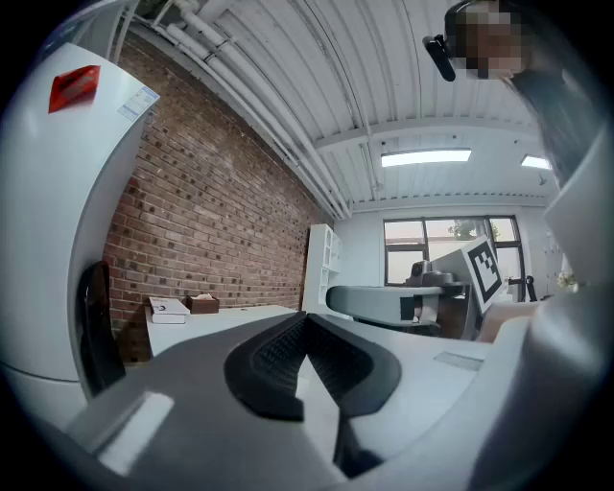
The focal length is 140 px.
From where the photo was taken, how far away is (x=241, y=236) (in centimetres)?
127.5

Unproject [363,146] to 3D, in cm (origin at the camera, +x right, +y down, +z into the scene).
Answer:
(84.2, -148.7, 188.2)

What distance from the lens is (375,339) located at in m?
0.065

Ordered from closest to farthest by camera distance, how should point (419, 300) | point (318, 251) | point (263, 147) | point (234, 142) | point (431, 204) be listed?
point (419, 300), point (234, 142), point (263, 147), point (318, 251), point (431, 204)

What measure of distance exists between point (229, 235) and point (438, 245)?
411.6 centimetres

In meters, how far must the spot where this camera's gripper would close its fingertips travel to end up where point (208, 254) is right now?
1.171

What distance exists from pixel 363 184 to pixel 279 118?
2.082m

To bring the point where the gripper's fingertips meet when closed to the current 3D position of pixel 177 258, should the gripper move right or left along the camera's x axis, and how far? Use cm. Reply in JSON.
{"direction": "left", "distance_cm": 88.4}

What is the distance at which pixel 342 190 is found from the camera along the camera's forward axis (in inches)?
116.85

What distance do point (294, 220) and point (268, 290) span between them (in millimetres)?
1034

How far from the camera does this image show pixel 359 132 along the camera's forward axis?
1541 millimetres

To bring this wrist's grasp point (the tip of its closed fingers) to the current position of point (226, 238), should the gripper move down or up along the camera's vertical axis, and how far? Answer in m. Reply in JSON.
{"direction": "up", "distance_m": 0.099}

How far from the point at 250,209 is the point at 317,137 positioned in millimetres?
1485

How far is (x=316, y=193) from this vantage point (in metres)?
2.641

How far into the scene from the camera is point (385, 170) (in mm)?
2332

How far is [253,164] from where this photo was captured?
54.84 inches

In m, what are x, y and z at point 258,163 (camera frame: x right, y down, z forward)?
(-0.553, -0.903, 1.460)

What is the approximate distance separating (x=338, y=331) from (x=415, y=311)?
8.3 centimetres

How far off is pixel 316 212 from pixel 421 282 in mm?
2674

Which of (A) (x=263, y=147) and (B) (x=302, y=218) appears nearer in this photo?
(A) (x=263, y=147)

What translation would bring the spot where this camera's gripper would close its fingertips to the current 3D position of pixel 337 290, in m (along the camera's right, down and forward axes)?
(0.019, -0.010, 0.019)

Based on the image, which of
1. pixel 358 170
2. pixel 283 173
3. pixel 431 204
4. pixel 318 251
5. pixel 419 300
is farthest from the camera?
pixel 431 204

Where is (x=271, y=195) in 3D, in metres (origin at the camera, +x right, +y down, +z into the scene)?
(-0.429, -0.584, 1.660)

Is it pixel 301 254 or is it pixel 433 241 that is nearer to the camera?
pixel 301 254

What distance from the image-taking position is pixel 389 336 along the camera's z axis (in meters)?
0.066

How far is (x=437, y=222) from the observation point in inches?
113.86

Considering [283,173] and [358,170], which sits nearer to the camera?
[283,173]
